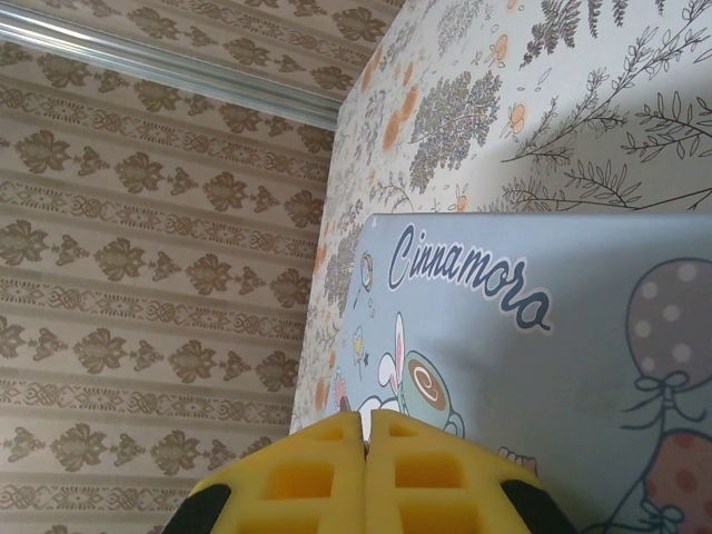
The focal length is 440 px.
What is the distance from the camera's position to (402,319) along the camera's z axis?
0.141m

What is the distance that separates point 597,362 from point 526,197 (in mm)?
148

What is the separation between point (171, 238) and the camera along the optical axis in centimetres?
69.7

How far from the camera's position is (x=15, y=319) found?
62.1cm

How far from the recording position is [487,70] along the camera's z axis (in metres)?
0.268

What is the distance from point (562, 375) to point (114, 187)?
74.5 centimetres

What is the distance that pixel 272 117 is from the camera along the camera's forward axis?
765 millimetres

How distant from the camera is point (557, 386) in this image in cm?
8.2

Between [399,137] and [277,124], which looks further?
[277,124]

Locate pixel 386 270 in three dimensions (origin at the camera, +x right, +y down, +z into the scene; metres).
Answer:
(0.010, 0.002, 0.159)

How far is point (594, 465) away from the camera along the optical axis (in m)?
0.073

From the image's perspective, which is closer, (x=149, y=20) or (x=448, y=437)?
(x=448, y=437)

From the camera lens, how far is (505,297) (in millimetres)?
98

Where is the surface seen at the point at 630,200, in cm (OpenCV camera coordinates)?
(9.7, -2.4, 15.4)

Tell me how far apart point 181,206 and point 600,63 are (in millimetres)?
655

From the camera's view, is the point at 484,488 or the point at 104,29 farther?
the point at 104,29

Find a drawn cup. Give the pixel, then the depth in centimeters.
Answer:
(428, 384), 12.1 centimeters

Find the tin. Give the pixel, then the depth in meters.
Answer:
(579, 335), 0.080 meters

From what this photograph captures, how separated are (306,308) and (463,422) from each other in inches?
25.97
